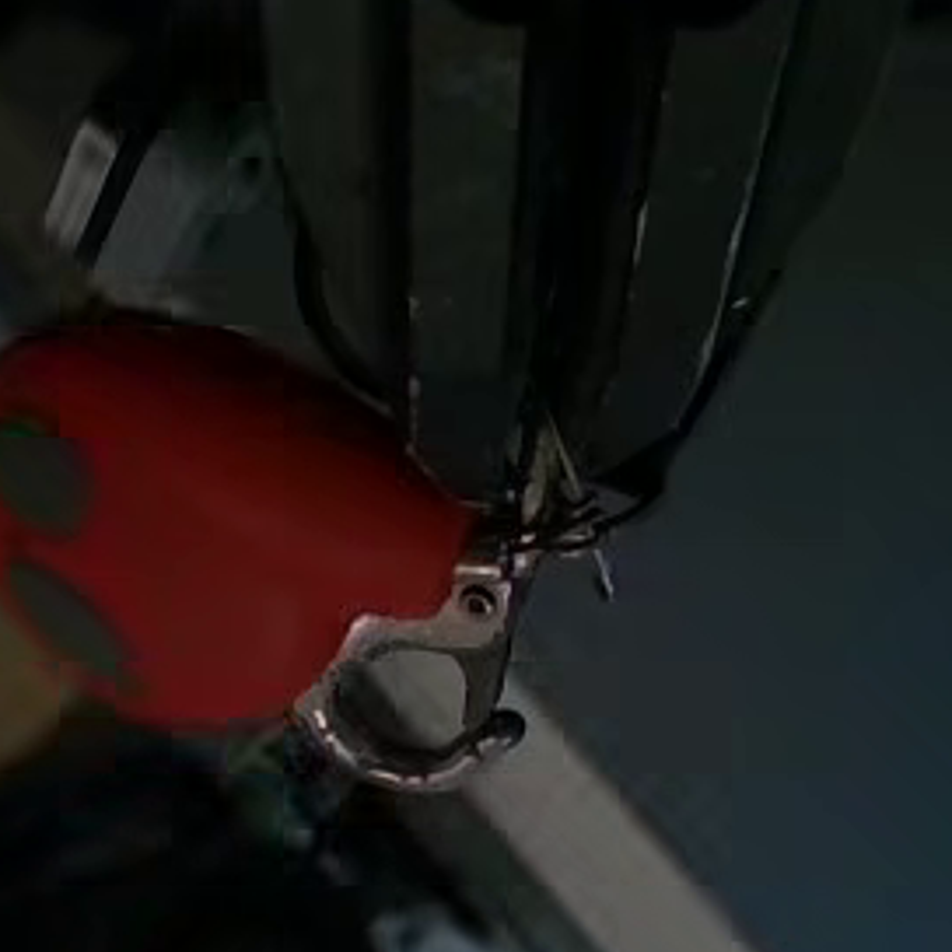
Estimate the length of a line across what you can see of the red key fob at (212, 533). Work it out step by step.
Actual span: about 3.2 cm
Endpoints: (28, 340), (333, 659)
Span in pixels = sqrt((333 - 28)^2 + (659 - 340)^2) = 441 px
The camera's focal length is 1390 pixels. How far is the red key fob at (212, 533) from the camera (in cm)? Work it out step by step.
Depth = focal length * actual span / span in pixels = 1390 * 3.2 / 441 = 10.1 cm
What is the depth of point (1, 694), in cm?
49.5
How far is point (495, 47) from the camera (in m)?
0.067
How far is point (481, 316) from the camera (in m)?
0.080
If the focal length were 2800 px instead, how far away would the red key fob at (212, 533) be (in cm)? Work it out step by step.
Depth = focal length * actual span / span in pixels = 2800 * 3.2 / 441 = 20.3 cm
